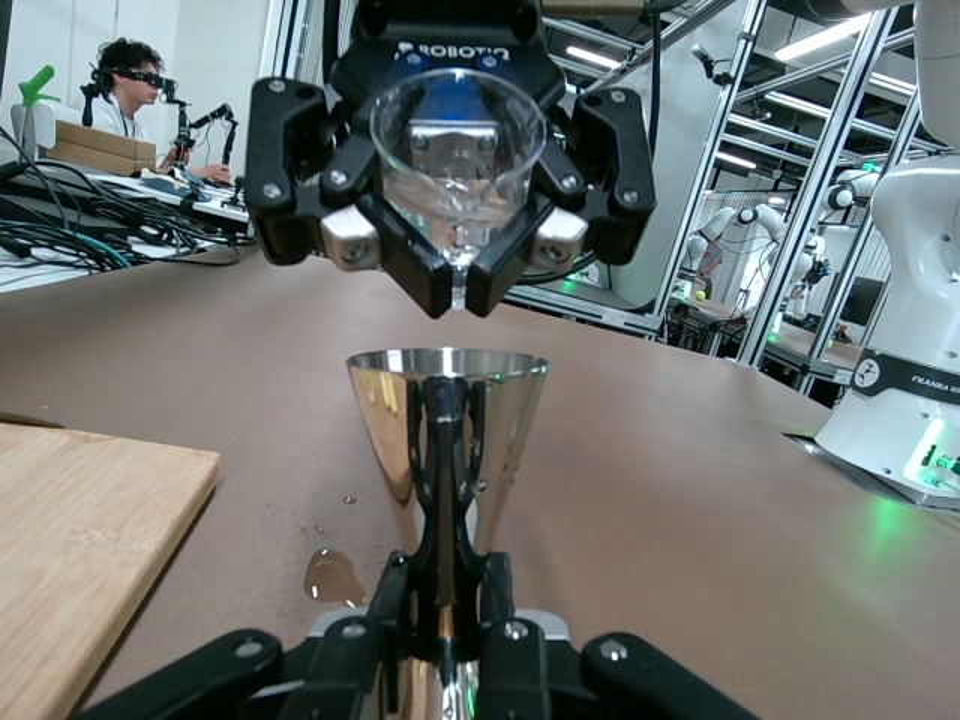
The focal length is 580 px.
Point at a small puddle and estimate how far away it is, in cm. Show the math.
Pixel: (335, 575)
Edge pixels: (304, 573), (359, 580)
Size in the image = sqrt((359 - 304)^2 + (580 - 573)^2) = 55 px
Real size ≈ 2.7 cm
Depth = focal length * real size / size in the image = 580 * 2.7 / 55 = 28.5 cm
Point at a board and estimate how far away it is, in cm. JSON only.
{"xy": [75, 555], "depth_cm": 22.9}
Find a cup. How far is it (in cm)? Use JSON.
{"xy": [453, 159], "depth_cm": 20.3}
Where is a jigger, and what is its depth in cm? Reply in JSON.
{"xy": [446, 428], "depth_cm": 11.5}
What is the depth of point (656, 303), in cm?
200.4
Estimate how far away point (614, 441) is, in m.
0.601
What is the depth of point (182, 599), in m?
0.246
